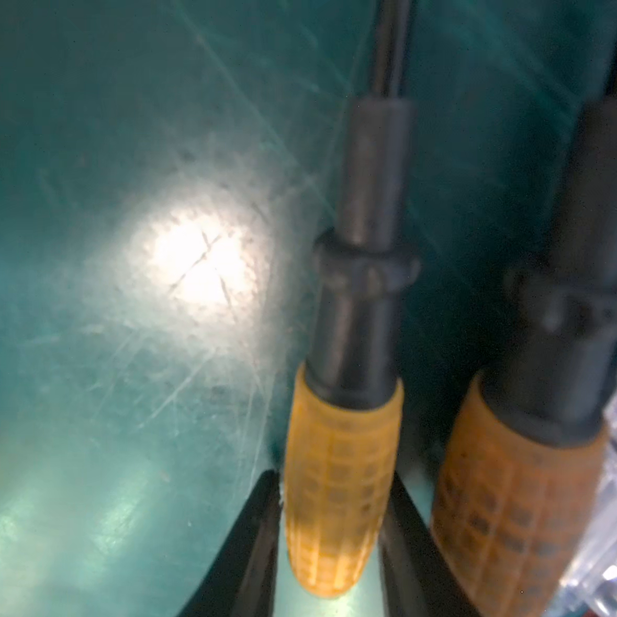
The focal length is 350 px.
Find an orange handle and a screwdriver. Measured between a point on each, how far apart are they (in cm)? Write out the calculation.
Orange handle: at (316, 500), depth ≈ 7.2 cm
Screwdriver: at (518, 478), depth ≈ 5.9 cm
Offset in the image plane ≈ 3.6 cm
Depth offset = 7.2 − 5.9 = 1.3 cm
Distance = √(offset in the image plane² + depth offset²) = √(3.6² + 1.3²) = 3.8 cm
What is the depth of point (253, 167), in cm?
5.6
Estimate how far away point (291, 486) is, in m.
0.076
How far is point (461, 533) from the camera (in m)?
0.069
